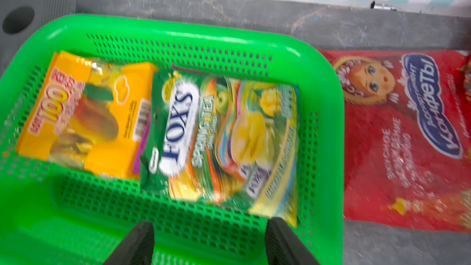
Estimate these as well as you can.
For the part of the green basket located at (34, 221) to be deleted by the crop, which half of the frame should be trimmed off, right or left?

Left

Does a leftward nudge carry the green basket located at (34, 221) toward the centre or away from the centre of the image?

Away from the centre

